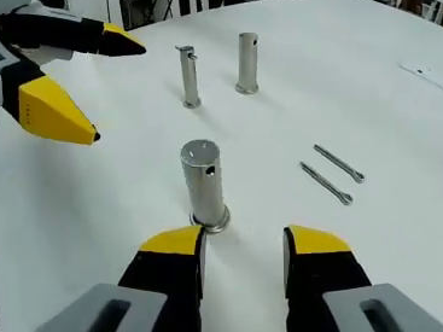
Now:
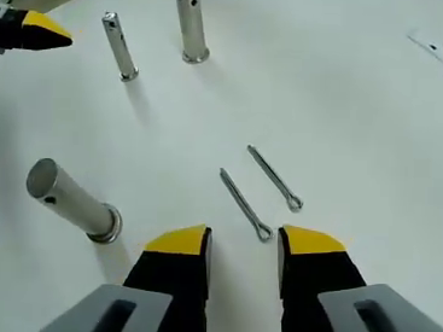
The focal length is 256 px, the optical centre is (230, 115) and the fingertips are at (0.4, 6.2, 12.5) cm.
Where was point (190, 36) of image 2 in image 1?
[246, 71]
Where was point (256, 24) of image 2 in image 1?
[284, 65]
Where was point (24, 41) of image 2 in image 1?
[100, 47]
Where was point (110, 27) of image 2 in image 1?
[187, 57]
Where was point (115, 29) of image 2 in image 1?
[190, 60]
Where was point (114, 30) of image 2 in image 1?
[189, 61]
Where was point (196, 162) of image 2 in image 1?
[277, 161]
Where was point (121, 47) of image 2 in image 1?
[192, 77]
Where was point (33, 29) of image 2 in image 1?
[113, 36]
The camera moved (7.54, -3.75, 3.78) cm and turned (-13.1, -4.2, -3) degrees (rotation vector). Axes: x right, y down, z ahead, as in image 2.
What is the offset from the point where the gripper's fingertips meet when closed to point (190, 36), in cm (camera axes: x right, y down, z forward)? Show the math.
Match in image 1: (246, 71)
Lens distortion: small
Corrected for the turn = (246, 71) rotated by (13.1, 4.2, 3) degrees = (271, 8)
Disparity in x = 271 - 190 = 81 px
Pixels from centre = 271 - 230 = 41 px
Depth = (focal length * move right - pixels from centre * move ahead) / disparity = (256 * 7.54 - 41 * 3.78) / 81 = (1930.24 - 154.98) / 81 = 1775.26 / 81 = 21.9 cm
Right of the camera ≈ -3.6 cm
Down from the camera ≈ -7.1 cm
Offset = (right, down, depth) - fingertips = (-3.6, -7.1, 21.9) - (0.4, 6.2, 12.5) = (-4.0, -13.3, 9.4) cm
Between the fingers? no
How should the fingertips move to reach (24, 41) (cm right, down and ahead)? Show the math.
Match in image 1: (100, 47)
Lens distortion: too large to triangulate
Depth ≈ 14.7 cm
Right of the camera ≈ -16.2 cm
Down from the camera ≈ -5.8 cm
Offset = (right, down, depth) - fingertips = (-16.2, -5.8, 14.7) - (0.4, 6.2, 12.5) = (-16.6, -12.0, 2.2) cm
Between the fingers? no
